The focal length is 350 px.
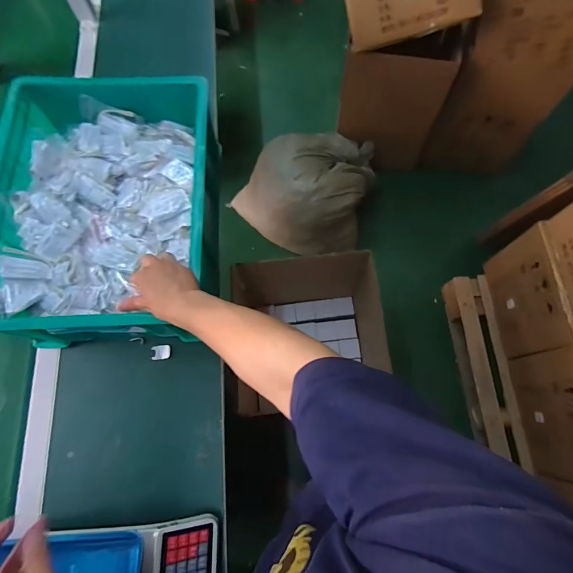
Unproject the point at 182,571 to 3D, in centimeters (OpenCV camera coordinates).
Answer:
(-15.3, 42.7, 52.1)

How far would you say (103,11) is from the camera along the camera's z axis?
1019 millimetres

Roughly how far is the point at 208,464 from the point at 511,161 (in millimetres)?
1700

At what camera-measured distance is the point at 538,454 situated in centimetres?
111.6

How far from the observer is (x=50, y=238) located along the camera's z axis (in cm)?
65.7

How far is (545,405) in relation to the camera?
106.4 centimetres

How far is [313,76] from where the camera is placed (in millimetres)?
1885

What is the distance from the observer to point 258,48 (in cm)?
213.0

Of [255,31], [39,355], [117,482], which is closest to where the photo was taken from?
[117,482]

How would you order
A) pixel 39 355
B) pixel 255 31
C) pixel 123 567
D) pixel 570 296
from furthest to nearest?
pixel 255 31 > pixel 570 296 > pixel 39 355 > pixel 123 567

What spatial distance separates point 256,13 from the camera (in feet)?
7.377

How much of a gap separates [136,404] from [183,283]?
1.050 feet

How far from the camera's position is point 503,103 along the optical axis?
135.5 centimetres

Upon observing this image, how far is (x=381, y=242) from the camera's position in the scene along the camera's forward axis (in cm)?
153.8

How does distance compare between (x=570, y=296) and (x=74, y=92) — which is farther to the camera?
(x=570, y=296)

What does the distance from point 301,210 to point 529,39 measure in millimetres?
962

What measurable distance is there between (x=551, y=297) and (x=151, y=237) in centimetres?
114.8

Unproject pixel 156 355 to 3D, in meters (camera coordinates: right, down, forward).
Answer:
(-0.246, 0.133, 0.688)

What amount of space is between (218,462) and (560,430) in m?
1.050

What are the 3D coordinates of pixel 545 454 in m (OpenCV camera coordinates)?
(0.861, 0.560, 1.079)

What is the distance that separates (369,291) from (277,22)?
200.3 centimetres

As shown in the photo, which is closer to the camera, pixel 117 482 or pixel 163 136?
pixel 117 482

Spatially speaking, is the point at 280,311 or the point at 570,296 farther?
the point at 280,311
